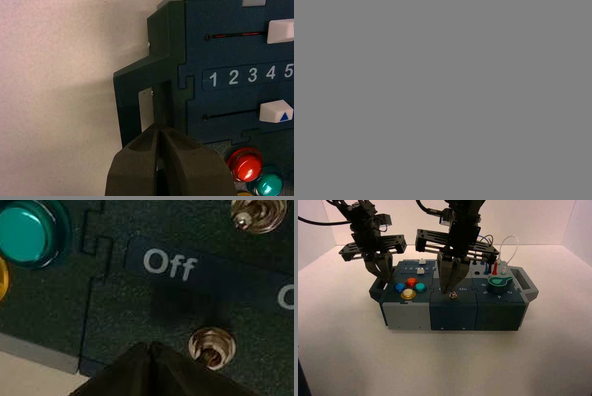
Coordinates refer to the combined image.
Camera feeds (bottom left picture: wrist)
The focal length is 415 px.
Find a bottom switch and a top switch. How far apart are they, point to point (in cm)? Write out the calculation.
Bottom switch: pixel (210, 347), depth ≈ 14.9 cm
Top switch: pixel (255, 210), depth ≈ 12.7 cm
Offset across the image ≈ 4.7 cm
Depth offset = 14.9 - 12.7 = 2.2 cm
Total distance = sqrt(offset across the image^2 + depth offset^2) = sqrt(4.7^2 + 2.2^2) = 5.2 cm
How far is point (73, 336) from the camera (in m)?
0.17
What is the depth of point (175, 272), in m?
0.15
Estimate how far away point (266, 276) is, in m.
0.14
